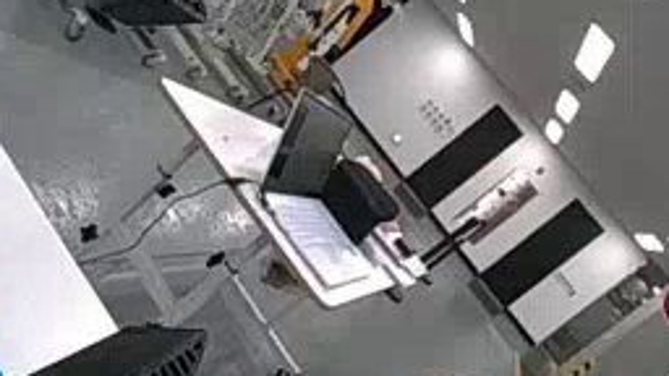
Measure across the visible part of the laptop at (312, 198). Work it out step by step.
Physical size ≈ 39.2 cm
Edge pixels: (298, 96), (325, 282)
Size in the image = sqrt((325 - 298)^2 + (282 - 96)^2) = 188 px
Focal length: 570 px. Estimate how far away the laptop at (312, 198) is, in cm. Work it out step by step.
Depth = focal length * physical size / size in the image = 570 * 39.2 / 188 = 118.9 cm
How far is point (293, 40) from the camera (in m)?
6.485
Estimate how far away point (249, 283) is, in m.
2.593
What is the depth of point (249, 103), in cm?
463.1
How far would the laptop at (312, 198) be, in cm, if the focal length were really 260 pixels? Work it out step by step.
Depth = focal length * physical size / size in the image = 260 * 39.2 / 188 = 54.2 cm
